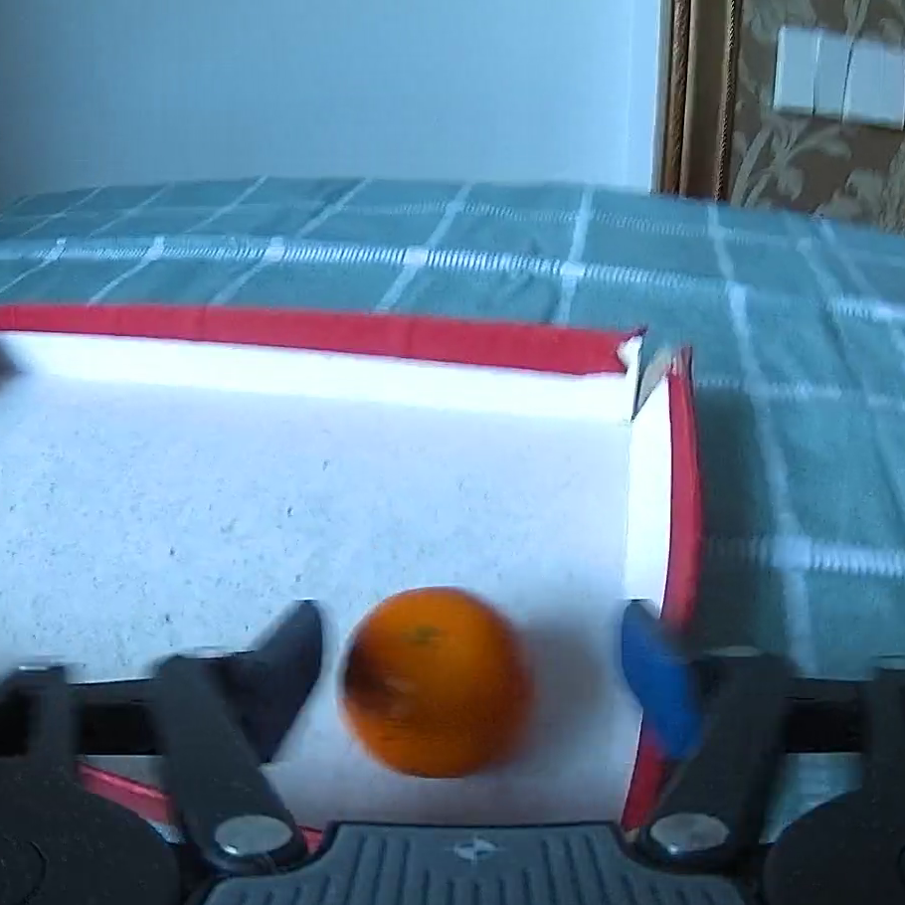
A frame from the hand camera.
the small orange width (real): 1.6 inches.
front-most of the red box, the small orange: The small orange.
